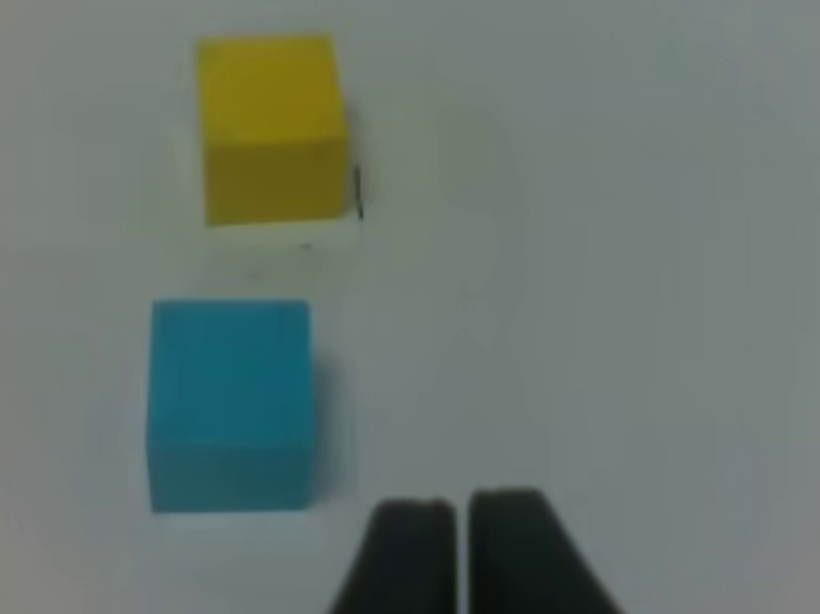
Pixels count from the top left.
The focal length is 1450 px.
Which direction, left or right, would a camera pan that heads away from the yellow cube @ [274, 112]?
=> right
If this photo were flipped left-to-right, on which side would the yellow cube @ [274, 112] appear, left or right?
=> right
